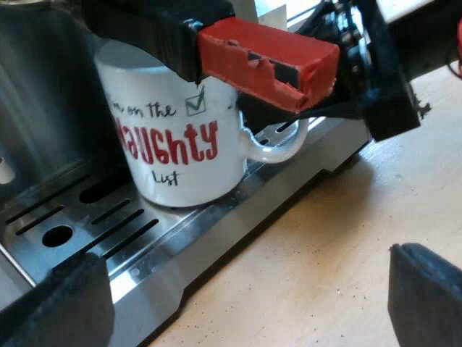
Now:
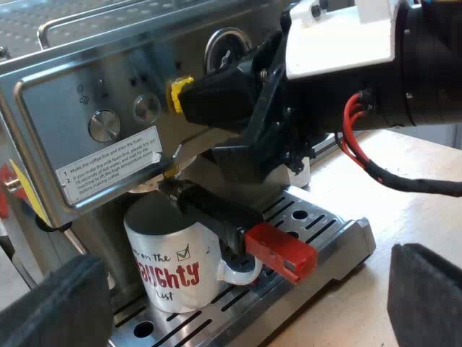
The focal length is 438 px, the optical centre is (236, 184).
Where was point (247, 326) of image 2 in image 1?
[210, 226]
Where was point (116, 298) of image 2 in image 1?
[22, 195]
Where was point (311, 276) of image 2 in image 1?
[296, 162]
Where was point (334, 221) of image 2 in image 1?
hidden
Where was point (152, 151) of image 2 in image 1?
out of view
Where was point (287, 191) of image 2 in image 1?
hidden
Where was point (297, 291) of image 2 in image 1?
[279, 182]
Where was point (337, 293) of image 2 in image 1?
[328, 189]
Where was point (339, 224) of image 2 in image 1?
hidden
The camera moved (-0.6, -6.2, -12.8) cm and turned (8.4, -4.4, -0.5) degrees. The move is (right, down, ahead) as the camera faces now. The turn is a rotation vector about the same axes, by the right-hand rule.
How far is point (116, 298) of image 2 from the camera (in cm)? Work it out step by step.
Same point in image 1: (22, 195)
Lens distortion: small
Corrected for the turn = (22, 195) rotated by (-8.4, 4.4, 0.5) degrees = (59, 257)
Parallax in x = 59 − 116 = -57 px
Pixels from centre = 59 − 236 = -177 px
Depth = (focal length × move right − pixels from centre × move ahead) / parallax = (438 × (-0.6) − (-177) × (-12.8)) / (-57) = (-262.8 − 2265.6) / (-57) = -2528.4 / (-57) = 44.4 cm
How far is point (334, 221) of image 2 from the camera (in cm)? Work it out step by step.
Same point in image 1: hidden, so can't triangulate
Depth ≈ 50.8 cm
